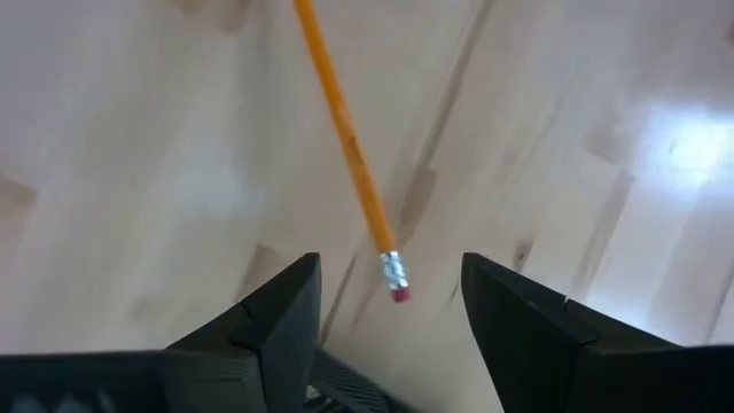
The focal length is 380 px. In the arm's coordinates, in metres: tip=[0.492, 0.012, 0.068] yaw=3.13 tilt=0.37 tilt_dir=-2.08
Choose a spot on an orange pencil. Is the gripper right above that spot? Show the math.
Orange pencil: pixel (373, 210)
Spot straight below the gripper: (360, 238)
Offset right in the image ≈ 0.006 m
Offset up in the image ≈ 0.014 m
Image right, in the arm's axes = (cos(yaw), sin(yaw)) = (cos(3.13), sin(3.13)) = (-1.000, 0.012)
Image up, in the arm's axes = (-sin(yaw), cos(yaw)) = (-0.012, -1.000)
Move = offset right × image right + offset up × image up = 0.006 × (-1.000, 0.012) + 0.014 × (-0.012, -1.000) = (-0.006, -0.014) m
Goal = tip + move = (0.492, 0.012) + (-0.006, -0.014) = (0.486, -0.002) m
Distance to move = √((-0.006)² + (-0.014)²) = 0.015 m
Lined up (within 0.02 m)? 0.015 < 0.02, so yes
